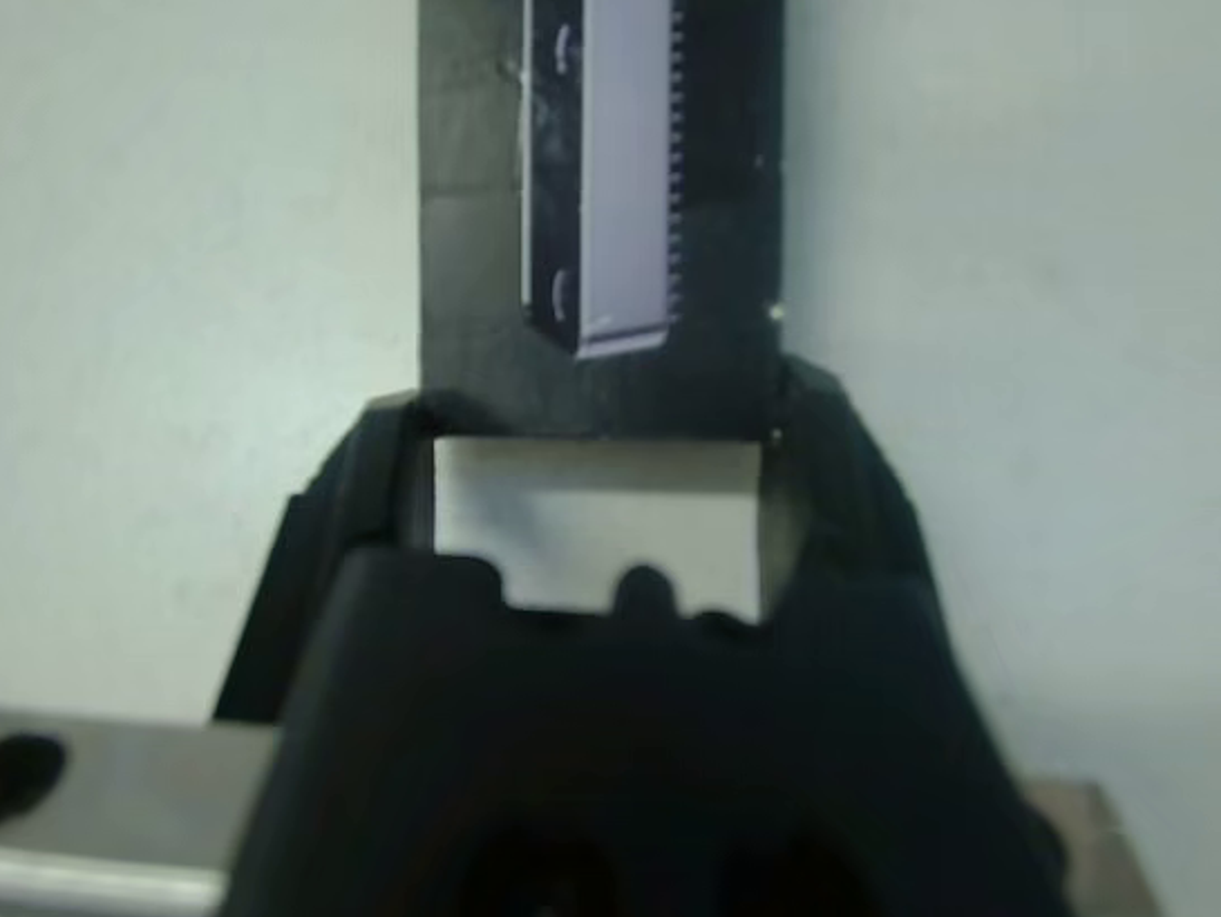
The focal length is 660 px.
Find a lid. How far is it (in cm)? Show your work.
Location: (598, 128)
Edge pixels: (421, 172), (779, 172)
Size in pixels = 779 - 421 = 358 px
Actual size ~ 5.5 cm
Distance = focal length * actual size / size in pixels = 660 * 5.5 / 358 = 10.1 cm
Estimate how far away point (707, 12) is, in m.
0.097
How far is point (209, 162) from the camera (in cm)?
13.9
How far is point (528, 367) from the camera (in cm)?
10.0
